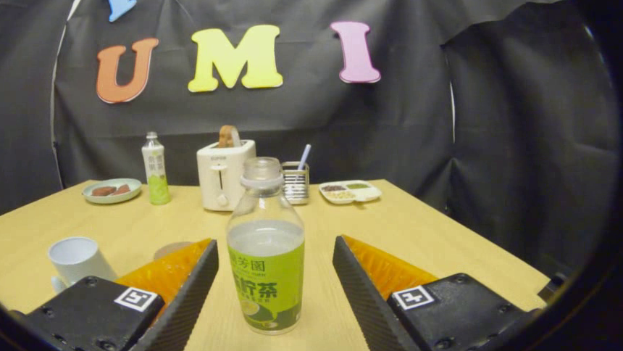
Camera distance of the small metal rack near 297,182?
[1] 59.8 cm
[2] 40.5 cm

[1] 59.8 cm

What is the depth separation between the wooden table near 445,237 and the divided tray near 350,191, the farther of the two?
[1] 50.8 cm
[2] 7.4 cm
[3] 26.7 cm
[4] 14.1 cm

[3] 26.7 cm

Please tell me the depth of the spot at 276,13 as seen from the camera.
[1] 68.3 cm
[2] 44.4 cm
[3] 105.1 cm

[1] 68.3 cm

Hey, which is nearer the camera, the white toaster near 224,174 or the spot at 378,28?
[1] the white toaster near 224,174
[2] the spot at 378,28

[1] the white toaster near 224,174

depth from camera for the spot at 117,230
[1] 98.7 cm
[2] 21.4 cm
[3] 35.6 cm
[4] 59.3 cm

[3] 35.6 cm

